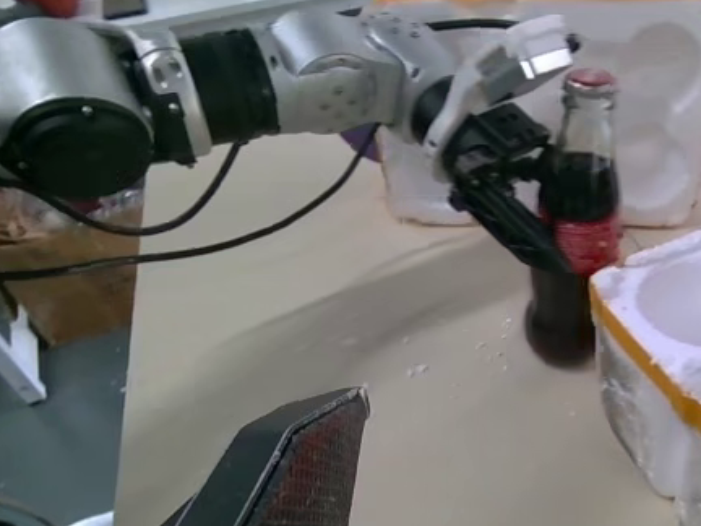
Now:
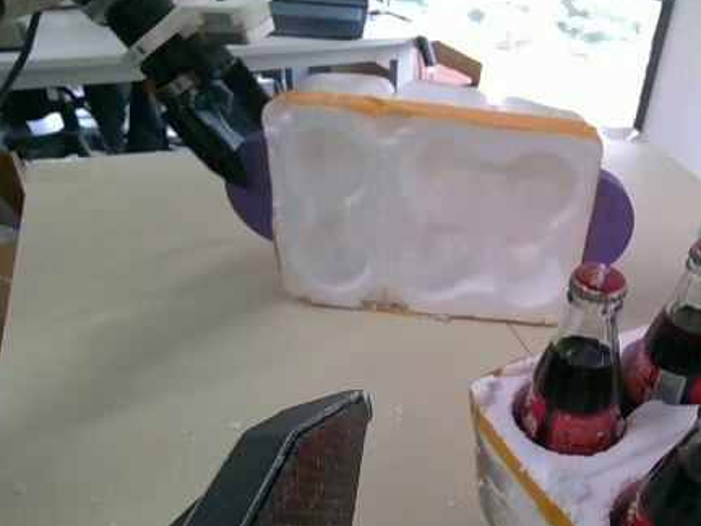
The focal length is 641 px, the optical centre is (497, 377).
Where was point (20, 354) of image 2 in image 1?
[154, 285]
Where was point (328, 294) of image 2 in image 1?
[437, 212]
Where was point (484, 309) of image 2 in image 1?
hidden
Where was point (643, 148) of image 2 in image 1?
out of view
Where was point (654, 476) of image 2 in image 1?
out of view
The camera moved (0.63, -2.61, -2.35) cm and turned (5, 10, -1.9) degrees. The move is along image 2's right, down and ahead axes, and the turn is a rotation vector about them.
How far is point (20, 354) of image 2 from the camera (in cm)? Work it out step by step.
In image 1: (154, 285)
Lens distortion: too large to triangulate
Depth by eye ~ 49.2 cm
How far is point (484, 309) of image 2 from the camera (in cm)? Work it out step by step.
In image 1: hidden, so can't triangulate
Depth by eye ~ 56.1 cm
